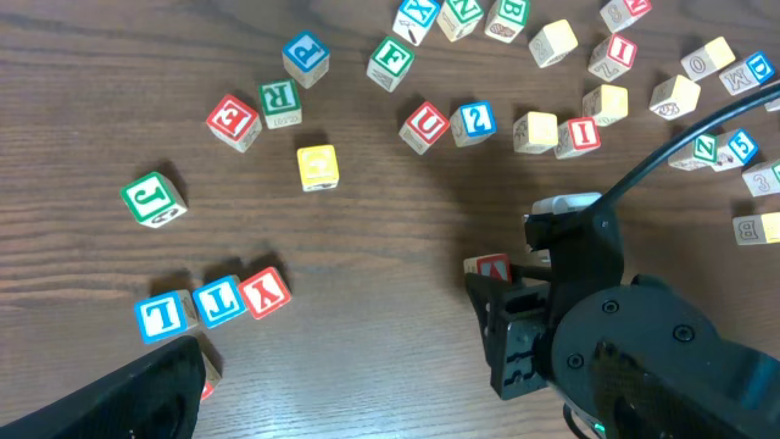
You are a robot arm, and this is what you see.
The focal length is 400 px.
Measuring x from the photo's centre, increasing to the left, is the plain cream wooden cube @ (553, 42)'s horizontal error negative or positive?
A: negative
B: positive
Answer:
A
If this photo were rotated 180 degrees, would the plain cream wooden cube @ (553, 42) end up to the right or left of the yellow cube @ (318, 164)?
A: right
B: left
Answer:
B
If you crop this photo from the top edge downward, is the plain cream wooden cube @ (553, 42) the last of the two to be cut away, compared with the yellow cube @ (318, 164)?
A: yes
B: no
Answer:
B
